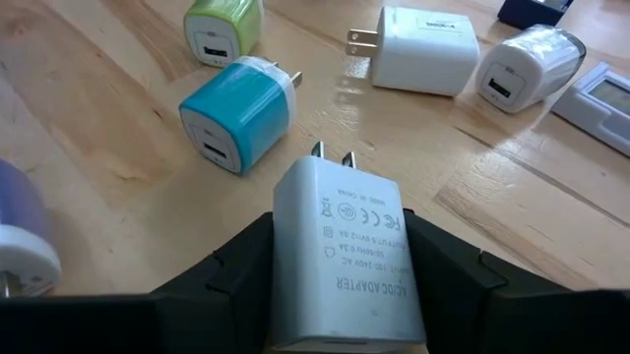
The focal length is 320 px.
Prompt: If a person has spotted the teal cube charger at <236, 113>, is looking leftward in the picture the right advice for finding the white adapter at <340, 251>?
Response: No.

Prompt: If the wrist camera rolled 180 degrees about its lens axis, on which side of the white adapter at <340, 251> would the teal cube charger at <236, 113> appear, right or left?
Response: Right.

